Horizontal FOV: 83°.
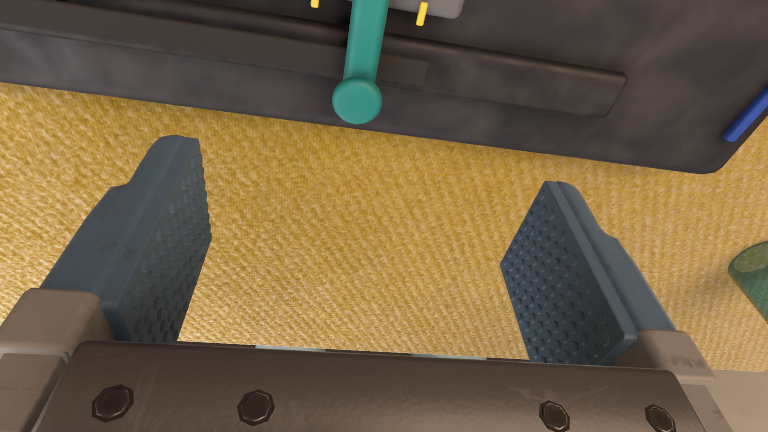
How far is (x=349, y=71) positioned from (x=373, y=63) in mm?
14

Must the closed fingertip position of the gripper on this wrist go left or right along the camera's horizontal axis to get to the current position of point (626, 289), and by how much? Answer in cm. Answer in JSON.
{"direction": "right", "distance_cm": 5.8}

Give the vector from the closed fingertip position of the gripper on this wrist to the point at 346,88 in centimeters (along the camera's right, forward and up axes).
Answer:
(-1.7, 10.5, 6.7)

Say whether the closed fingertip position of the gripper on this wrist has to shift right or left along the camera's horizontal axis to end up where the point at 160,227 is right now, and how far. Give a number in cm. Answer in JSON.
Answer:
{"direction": "left", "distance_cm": 4.2}

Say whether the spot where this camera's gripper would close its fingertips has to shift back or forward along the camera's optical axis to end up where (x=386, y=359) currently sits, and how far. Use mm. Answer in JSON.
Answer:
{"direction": "back", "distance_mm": 64}

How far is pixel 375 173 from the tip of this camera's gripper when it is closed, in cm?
25.7

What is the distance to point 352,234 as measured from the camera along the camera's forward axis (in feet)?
1.435

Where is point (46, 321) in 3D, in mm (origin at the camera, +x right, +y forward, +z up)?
(-52, 67, -16)

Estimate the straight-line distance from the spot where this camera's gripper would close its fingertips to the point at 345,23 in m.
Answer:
0.165

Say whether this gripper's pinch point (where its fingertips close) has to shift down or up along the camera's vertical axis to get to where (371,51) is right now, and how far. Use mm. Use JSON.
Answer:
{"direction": "up", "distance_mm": 86}

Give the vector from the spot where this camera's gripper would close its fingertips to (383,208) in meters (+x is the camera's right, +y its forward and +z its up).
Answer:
(0.003, 0.284, 0.005)

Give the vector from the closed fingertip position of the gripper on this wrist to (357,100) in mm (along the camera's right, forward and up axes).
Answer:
(-11, 110, 62)

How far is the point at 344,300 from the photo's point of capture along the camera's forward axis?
51.2 centimetres

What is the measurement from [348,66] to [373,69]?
0.045ft

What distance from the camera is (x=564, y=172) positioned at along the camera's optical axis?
0.395 metres

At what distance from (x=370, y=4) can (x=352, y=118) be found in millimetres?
60

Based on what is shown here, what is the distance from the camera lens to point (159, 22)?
23.1 centimetres

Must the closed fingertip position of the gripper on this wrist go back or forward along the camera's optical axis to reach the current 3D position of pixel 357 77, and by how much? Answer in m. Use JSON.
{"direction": "forward", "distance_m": 0.105}

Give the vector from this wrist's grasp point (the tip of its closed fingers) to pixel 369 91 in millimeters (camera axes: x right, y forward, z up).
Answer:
(-4, 107, 66)

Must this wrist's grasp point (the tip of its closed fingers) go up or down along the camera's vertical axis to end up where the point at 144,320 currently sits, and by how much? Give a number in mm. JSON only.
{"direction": "down", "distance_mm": 22}
